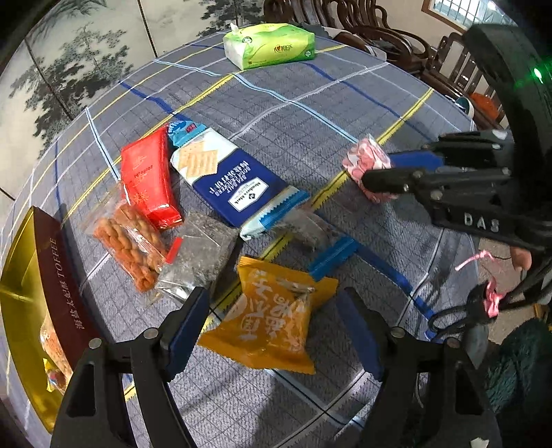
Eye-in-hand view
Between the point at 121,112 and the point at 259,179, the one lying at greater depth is the point at 121,112.
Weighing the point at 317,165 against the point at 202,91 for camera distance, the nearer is the point at 317,165.
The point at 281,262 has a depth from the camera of 0.151 metres.
